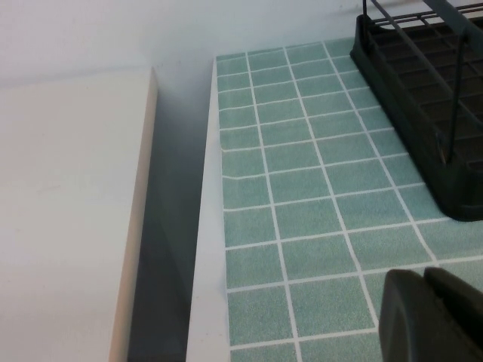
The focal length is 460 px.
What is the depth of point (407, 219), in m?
0.365
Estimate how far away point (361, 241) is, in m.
0.354
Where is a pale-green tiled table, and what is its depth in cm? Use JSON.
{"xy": [301, 219], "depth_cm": 38.1}
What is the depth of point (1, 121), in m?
0.600
